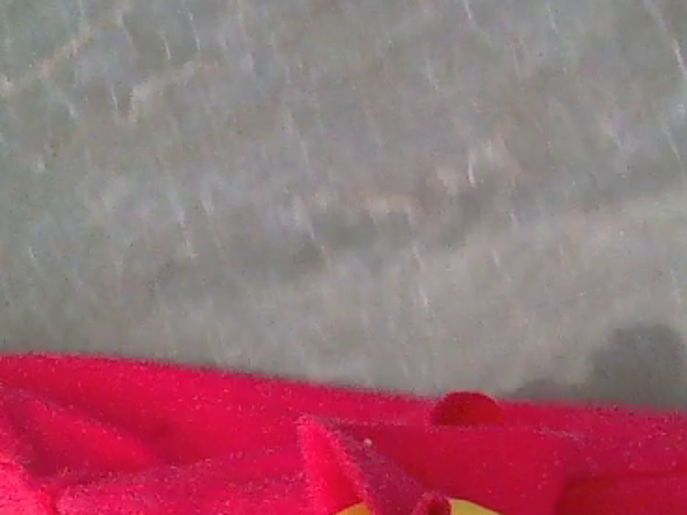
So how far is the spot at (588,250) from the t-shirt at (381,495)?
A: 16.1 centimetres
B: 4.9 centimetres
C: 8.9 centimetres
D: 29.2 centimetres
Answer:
A
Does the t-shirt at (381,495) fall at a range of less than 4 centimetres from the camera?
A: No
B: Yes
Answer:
A
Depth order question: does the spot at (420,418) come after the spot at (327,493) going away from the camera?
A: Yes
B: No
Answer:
A
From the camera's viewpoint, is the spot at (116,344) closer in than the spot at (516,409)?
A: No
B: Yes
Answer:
A
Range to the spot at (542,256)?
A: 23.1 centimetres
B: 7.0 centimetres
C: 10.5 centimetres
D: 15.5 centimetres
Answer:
A
